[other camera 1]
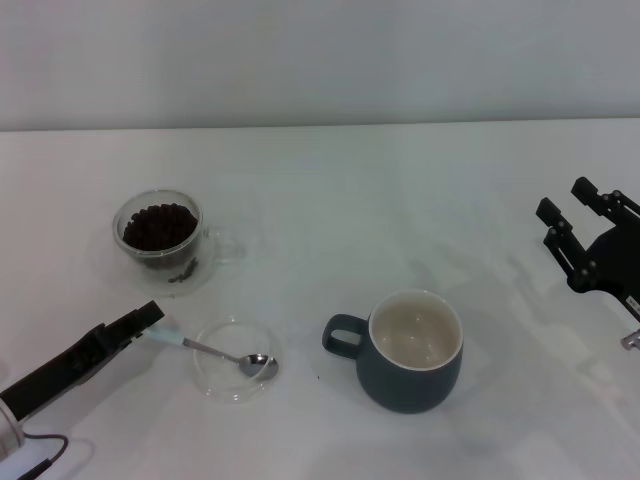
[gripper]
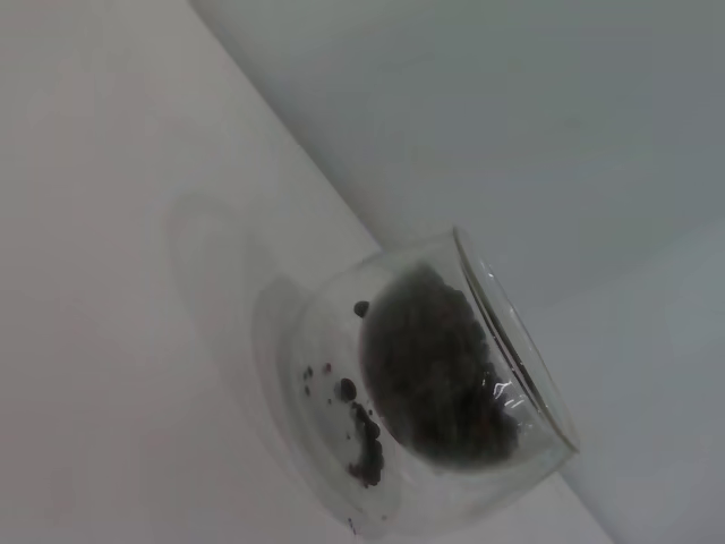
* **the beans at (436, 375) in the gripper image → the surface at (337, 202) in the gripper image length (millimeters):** 247
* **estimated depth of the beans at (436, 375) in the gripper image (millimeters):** 212
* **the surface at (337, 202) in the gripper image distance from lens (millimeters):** 443
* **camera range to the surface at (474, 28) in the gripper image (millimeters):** 413
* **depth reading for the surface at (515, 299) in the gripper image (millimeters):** 559
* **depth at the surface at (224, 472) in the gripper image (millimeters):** 191
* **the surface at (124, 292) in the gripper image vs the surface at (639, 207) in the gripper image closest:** surface at (124, 292) in the gripper image
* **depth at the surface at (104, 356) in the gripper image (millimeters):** 171
